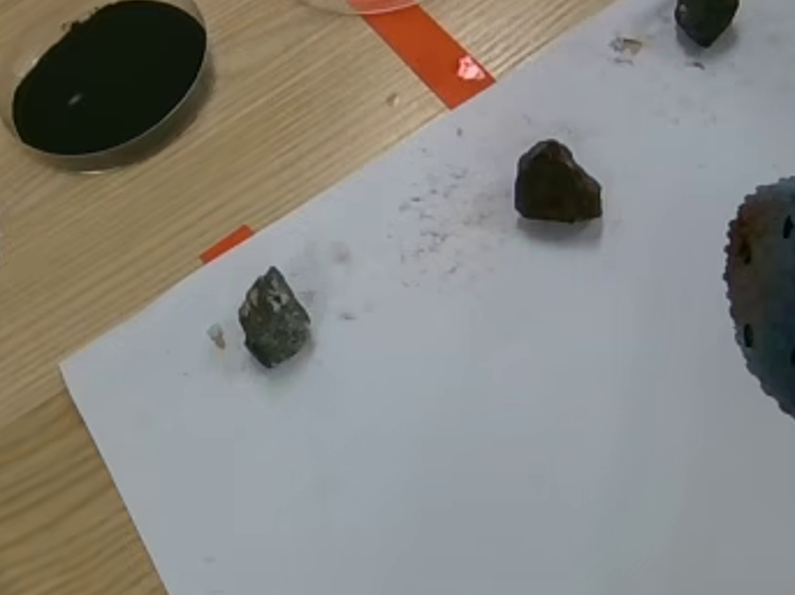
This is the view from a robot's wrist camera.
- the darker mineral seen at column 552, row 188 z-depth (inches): 11.0
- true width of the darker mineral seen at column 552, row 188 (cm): 2.4
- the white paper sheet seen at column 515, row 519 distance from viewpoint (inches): 9.9
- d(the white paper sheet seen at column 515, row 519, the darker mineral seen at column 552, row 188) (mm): 98
